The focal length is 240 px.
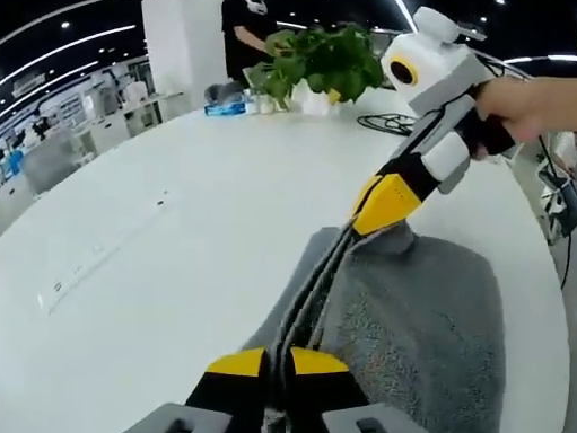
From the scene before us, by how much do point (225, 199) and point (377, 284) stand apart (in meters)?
0.223

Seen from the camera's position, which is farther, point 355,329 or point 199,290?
point 199,290

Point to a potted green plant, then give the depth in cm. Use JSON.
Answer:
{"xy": [317, 65], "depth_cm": 51.6}

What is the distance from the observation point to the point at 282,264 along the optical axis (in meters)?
0.218

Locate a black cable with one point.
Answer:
[385, 124]

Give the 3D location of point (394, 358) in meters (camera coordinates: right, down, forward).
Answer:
(0.068, 0.088, 0.121)

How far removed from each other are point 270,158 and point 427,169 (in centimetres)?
30.8

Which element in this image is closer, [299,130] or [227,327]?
[227,327]

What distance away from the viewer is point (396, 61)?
0.497 ft

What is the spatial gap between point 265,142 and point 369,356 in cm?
44.0

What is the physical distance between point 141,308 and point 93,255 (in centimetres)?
14.2

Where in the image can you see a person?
(250,17)

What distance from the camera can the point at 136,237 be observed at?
0.855 ft

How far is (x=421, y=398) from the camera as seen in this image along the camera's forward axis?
97mm

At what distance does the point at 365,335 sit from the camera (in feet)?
0.448

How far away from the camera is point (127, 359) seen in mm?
136

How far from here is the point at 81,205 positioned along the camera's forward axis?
354mm

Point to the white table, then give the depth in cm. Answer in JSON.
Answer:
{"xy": [137, 271], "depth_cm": 21.5}

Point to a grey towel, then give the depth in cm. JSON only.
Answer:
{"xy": [419, 327], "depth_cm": 13.7}

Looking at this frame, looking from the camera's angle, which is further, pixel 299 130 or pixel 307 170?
pixel 299 130

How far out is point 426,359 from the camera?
0.117 m

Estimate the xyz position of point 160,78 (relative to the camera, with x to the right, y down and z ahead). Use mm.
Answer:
(-1806, -2050, 2676)
